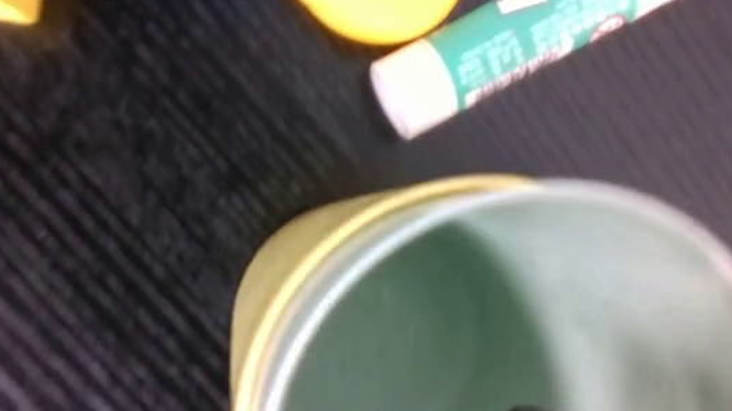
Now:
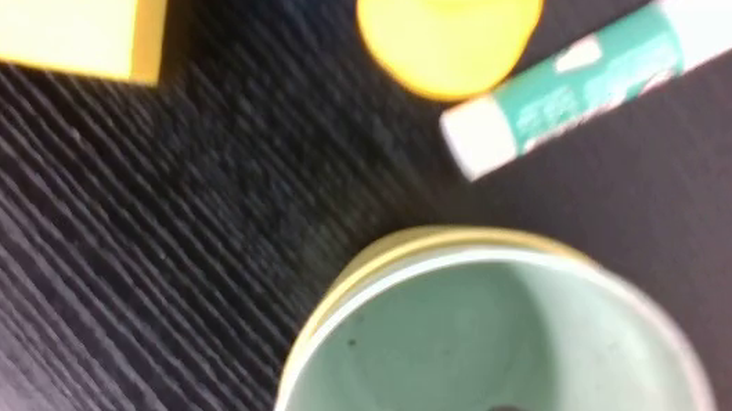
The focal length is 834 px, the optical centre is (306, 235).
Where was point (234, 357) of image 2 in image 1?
[130, 355]
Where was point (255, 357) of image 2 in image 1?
[156, 354]
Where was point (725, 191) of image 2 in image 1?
[676, 157]
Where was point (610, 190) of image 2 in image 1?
[557, 154]
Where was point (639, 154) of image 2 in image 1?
[587, 114]
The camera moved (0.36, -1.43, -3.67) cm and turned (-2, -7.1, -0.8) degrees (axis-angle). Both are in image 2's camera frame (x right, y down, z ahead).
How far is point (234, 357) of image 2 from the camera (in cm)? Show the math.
Same point in image 1: (130, 355)
Lens distortion: small
Corrected for the turn = (130, 355) rotated by (2, 7.1, 0.8) degrees = (235, 322)
Disparity in y = 322 − 357 = -35 px
Pixels from centre = 322 − 235 = 87 px
Depth = (focal length × move down − pixels from centre × move ahead) ÷ disparity = (834 × (-1.43) − 87 × (-3.67)) ÷ (-35) = (-1192.62 − (-319.29)) ÷ (-35) = -873.33 ÷ (-35) = 25.0 cm
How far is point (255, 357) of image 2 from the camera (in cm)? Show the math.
Same point in image 1: (156, 354)
Lens distortion: small
Corrected for the turn = (156, 354) rotated by (2, 7.1, 0.8) degrees = (260, 322)
Disparity in y = 322 − 357 = -35 px
Pixels from centre = 322 − 235 = 87 px
Depth = (focal length × move down − pixels from centre × move ahead) ÷ disparity = (834 × (-1.43) − 87 × (-3.67)) ÷ (-35) = (-1192.62 − (-319.29)) ÷ (-35) = -873.33 ÷ (-35) = 25.0 cm
